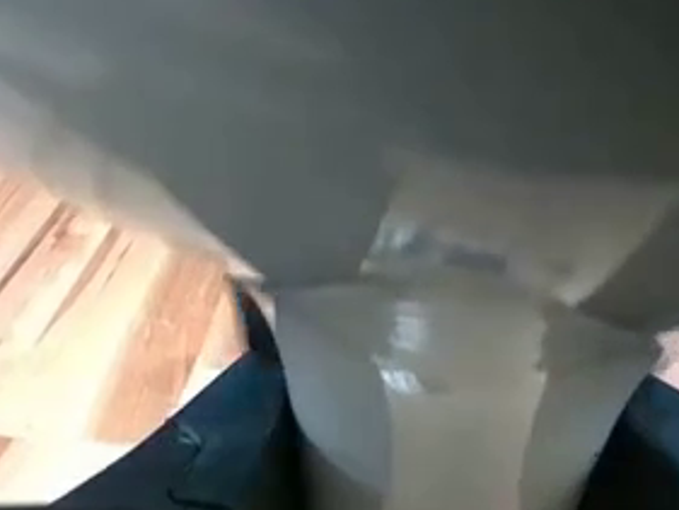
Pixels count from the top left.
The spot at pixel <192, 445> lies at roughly 7.2 centimetres from the camera.
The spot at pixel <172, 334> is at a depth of 44.2 centimetres.
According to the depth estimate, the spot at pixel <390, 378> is 6.6 centimetres from the camera.
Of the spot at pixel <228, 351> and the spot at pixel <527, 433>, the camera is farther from the spot at pixel <228, 351>.
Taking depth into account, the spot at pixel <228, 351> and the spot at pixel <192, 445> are 36.5 centimetres apart.
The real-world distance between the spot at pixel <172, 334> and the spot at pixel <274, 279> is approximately 39.1 centimetres.
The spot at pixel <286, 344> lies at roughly 7.2 centimetres from the camera.
